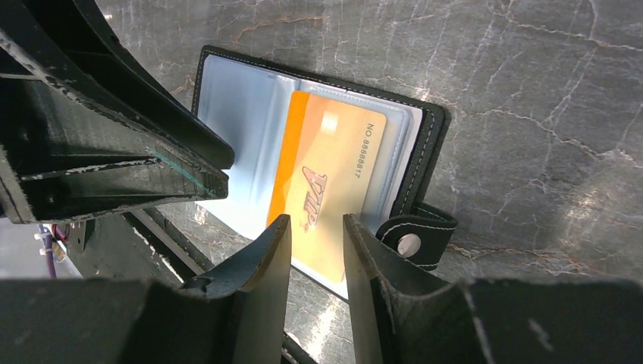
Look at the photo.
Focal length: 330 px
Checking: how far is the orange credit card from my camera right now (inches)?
6.2 inches
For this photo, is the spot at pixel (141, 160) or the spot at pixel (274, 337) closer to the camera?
the spot at pixel (274, 337)
